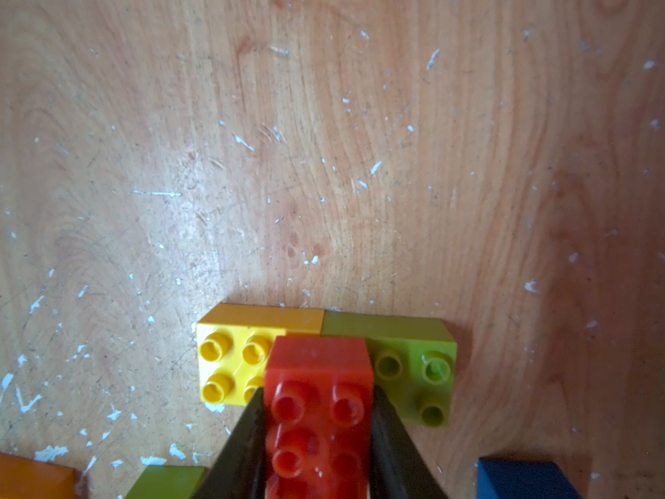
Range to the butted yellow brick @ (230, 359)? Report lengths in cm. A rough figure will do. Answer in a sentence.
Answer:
The image puts the butted yellow brick @ (230, 359) at a depth of 10 cm.
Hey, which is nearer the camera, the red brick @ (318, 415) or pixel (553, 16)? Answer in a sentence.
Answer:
Between the red brick @ (318, 415) and pixel (553, 16), the lens is nearest to the red brick @ (318, 415).
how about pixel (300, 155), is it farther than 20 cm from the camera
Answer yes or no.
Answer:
No.
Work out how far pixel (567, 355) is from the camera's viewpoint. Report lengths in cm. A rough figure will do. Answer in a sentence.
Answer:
In this image, the depth of pixel (567, 355) is roughly 12 cm.
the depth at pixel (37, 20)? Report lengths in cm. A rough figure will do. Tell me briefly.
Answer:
The depth of pixel (37, 20) is 11 cm.
